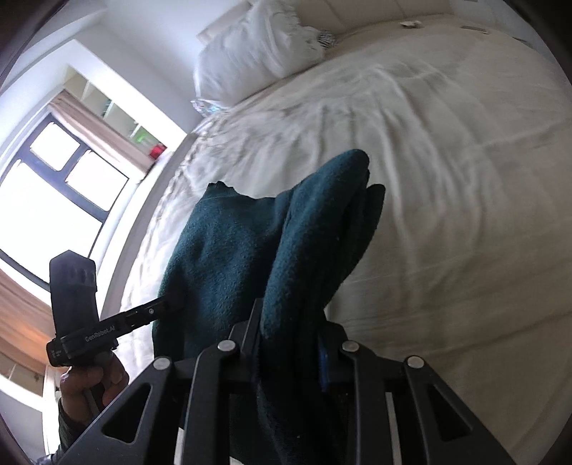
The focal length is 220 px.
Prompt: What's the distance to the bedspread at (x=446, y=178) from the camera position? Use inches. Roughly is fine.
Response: 8 inches

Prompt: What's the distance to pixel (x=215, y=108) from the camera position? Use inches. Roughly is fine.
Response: 61 inches

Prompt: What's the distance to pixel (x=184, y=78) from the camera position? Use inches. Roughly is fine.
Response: 57 inches

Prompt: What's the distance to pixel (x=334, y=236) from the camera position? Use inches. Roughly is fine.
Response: 4 inches

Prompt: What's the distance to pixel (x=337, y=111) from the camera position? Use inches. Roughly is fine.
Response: 16 inches

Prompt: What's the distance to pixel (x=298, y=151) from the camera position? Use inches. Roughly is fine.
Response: 16 inches

